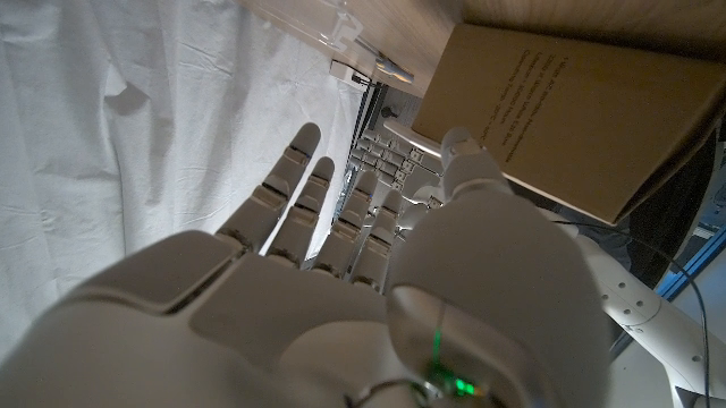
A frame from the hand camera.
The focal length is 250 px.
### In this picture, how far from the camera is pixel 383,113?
around 2.26m

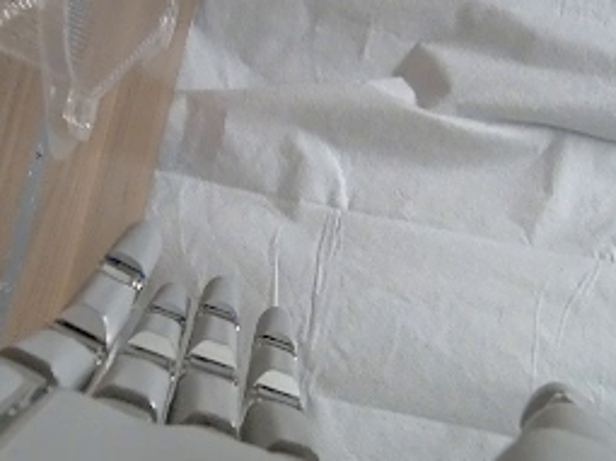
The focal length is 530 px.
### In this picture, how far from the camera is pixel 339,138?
around 0.57m

